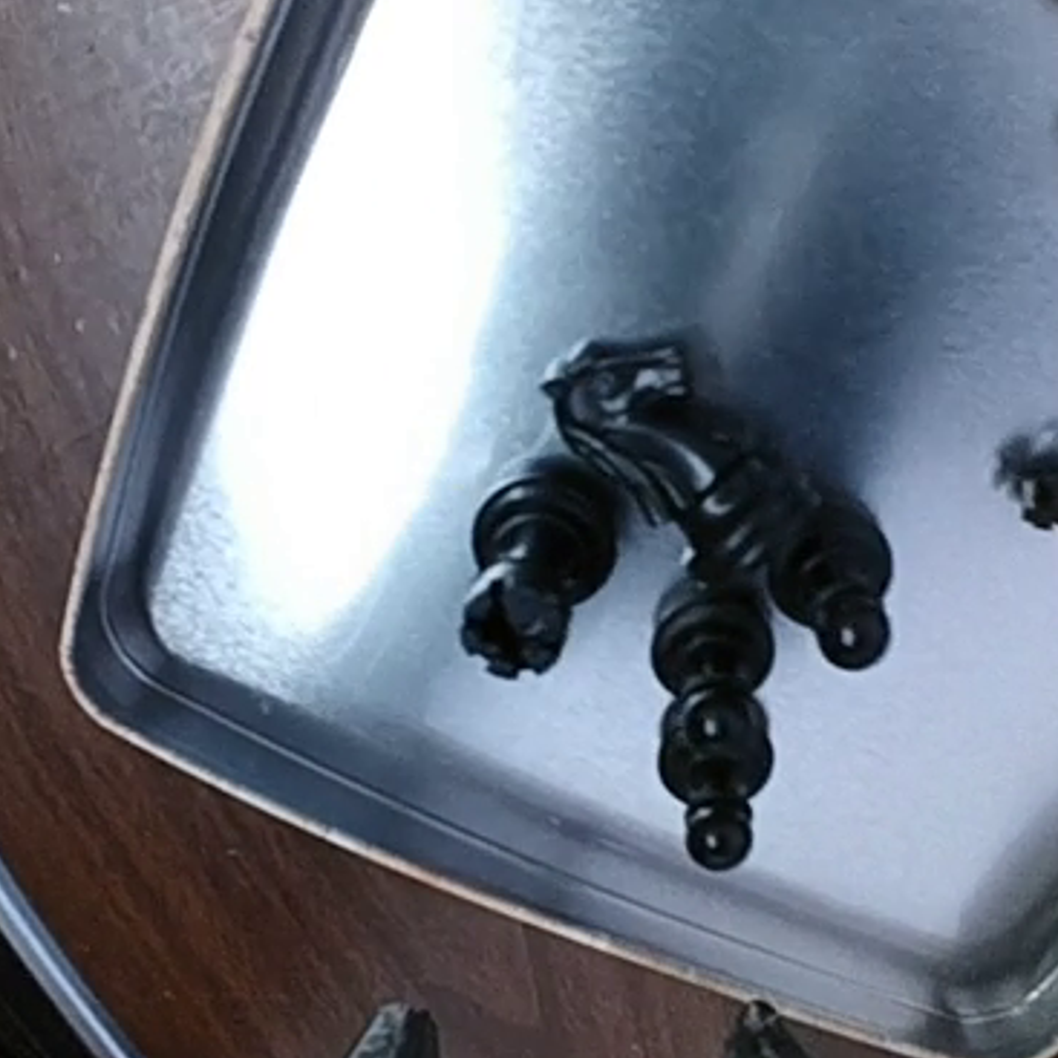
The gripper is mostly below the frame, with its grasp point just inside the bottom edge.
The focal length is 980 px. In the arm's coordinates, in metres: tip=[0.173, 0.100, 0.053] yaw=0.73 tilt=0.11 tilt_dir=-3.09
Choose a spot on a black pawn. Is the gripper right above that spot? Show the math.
Black pawn: at (713, 647)
Going straight down, the gripper lands at: (600, 786)
Gap right in the image ≈ 0.015 m
Gap up in the image ≈ 0.028 m
Image right, in the arm's axes = (cos(yaw), sin(yaw)) = (cos(0.73), sin(0.73)) = (0.745, 0.667)
Image up, in the arm's axes = (-sin(yaw), cos(yaw)) = (-0.667, 0.745)
Move = gap right * image right + gap up * image up = 0.015 * (0.745, 0.667) + 0.028 * (-0.667, 0.745) = (-0.008, 0.031) m
Goal = tip + move = (0.173, 0.100) + (-0.008, 0.031) = (0.165, 0.131) m
Distance to move = sqrt((-0.008)^2 + 0.031^2) = 0.032 m
Lined up (within 0.02 m)? 0.032 >= 0.02, so no
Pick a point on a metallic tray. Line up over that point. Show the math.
Metallic tray: at (575, 90)
Going straight down, the gripper lands at: (600, 786)
Gap right in the image ≈ -0.002 m
Gap up in the image ≈ 0.093 m
Image right, in the arm's axes = (cos(yaw), sin(yaw)) = (cos(0.73), sin(0.73)) = (0.745, 0.667)
Image up, in the arm's axes = (-sin(yaw), cos(yaw)) = (-0.667, 0.745)
Move = gap right * image right + gap up * image up = -0.002 * (0.745, 0.667) + 0.093 * (-0.667, 0.745) = (-0.064, 0.068) m
Goal = tip + move = (0.173, 0.100) + (-0.064, 0.068) = (0.109, 0.168) m
Distance to move = sqrt((-0.064)^2 + 0.068^2) = 0.093 m
Already lined up (within 0.02 m)? 0.093 >= 0.02, so no
